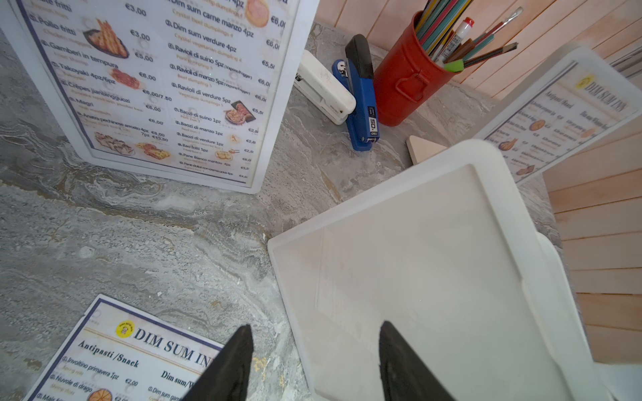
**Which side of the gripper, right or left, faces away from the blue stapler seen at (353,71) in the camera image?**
left

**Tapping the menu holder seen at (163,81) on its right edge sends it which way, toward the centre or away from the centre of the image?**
away from the centre

